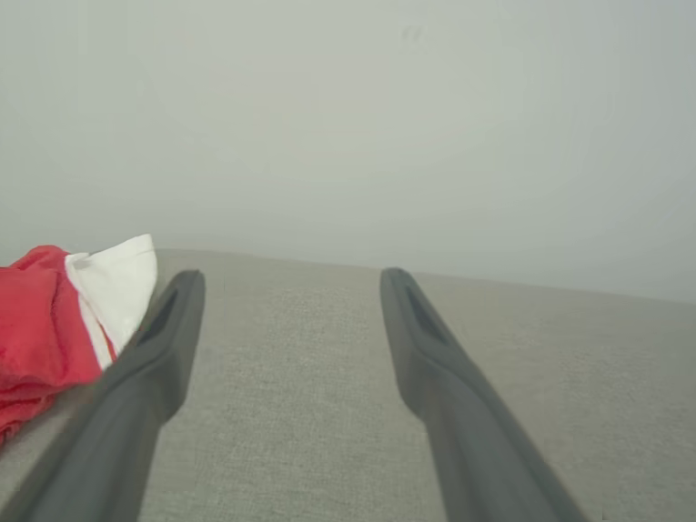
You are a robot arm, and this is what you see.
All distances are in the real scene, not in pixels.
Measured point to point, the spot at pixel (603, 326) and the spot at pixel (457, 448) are 43.3 cm apart.
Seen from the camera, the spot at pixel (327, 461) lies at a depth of 26.5 cm.
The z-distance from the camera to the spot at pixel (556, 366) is 37.0 cm.
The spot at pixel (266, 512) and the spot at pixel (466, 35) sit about 57.7 cm from each other.
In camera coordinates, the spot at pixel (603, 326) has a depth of 43.6 cm.
